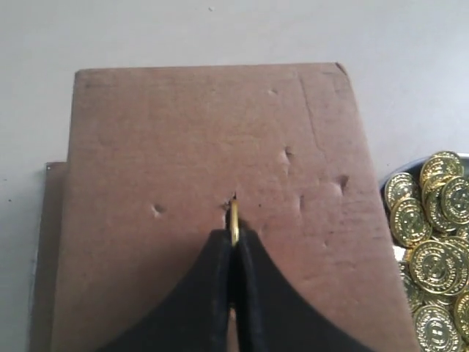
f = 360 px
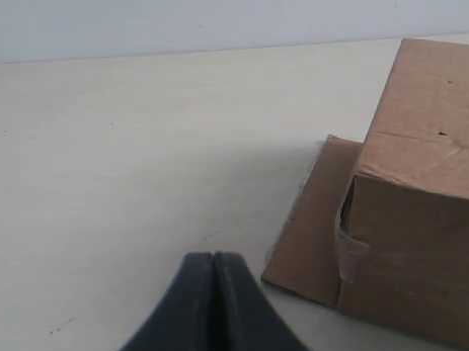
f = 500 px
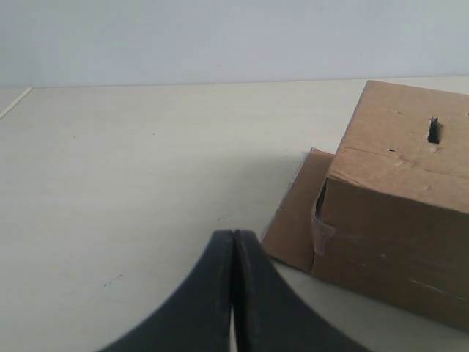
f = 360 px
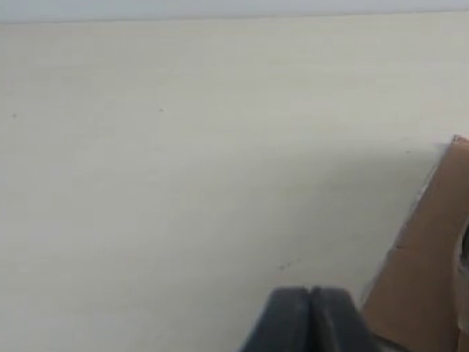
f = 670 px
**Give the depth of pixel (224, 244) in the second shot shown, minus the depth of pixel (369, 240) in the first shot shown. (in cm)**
23.0cm

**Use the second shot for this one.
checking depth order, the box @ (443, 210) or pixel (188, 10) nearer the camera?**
the box @ (443, 210)

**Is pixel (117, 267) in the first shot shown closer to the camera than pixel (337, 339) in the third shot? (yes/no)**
no

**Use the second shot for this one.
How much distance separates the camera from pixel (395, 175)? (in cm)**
26.6cm

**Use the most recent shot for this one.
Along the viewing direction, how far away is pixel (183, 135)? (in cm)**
50.6cm

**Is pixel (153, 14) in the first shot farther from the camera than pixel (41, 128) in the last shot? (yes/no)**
no

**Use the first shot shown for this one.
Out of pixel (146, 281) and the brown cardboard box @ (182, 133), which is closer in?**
pixel (146, 281)

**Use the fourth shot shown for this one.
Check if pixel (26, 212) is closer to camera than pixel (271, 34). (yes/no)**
yes

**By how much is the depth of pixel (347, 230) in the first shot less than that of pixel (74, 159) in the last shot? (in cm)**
34.2cm

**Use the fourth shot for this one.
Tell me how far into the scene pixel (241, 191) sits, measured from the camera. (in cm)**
44.5cm

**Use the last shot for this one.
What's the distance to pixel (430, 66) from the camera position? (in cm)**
56.1cm

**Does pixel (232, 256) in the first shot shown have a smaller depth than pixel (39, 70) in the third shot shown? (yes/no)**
yes

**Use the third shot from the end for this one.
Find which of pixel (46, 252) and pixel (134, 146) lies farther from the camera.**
pixel (134, 146)

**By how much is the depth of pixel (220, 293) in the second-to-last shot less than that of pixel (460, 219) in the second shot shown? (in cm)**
17.8cm

